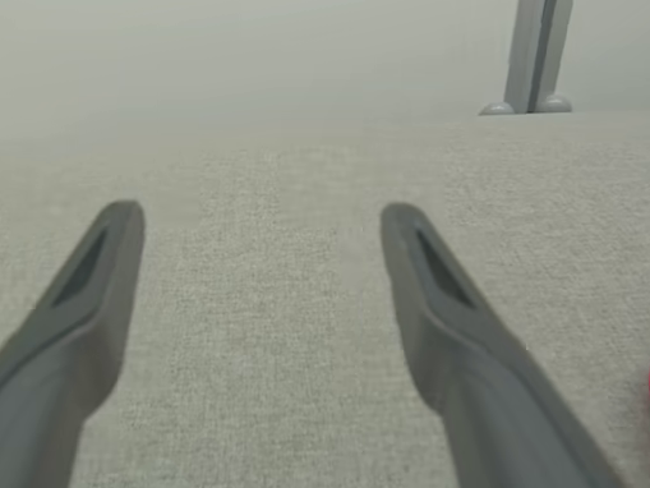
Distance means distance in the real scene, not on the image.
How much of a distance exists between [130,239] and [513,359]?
0.055 meters

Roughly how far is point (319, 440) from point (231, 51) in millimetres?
570

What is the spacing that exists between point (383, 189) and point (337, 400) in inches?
5.84

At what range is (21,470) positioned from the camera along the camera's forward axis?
6.3cm

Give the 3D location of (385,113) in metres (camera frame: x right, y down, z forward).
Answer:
(0.072, -0.157, 0.749)

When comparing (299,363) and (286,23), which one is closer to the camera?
(299,363)

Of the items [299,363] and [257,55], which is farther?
[257,55]

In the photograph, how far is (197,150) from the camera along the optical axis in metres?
0.407

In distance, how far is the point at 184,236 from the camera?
0.323 m

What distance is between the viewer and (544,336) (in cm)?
25.7

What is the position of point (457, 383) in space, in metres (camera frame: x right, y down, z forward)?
(0.016, 0.017, 0.079)

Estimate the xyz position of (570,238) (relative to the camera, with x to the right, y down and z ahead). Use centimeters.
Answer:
(11.5, -0.3, 30.7)

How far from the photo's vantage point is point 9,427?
0.212ft

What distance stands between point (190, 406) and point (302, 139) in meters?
0.224

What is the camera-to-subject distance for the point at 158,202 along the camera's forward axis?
1.159 feet

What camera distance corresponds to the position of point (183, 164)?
391 millimetres

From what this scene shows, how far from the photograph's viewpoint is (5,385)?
68mm

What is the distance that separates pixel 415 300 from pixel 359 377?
161 millimetres

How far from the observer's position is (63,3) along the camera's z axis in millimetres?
664

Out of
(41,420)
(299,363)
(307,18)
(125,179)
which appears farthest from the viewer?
(307,18)

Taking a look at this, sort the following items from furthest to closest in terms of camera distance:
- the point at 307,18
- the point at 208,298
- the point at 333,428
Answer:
the point at 307,18, the point at 208,298, the point at 333,428

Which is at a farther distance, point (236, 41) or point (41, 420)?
point (236, 41)

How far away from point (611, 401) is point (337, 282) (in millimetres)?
115
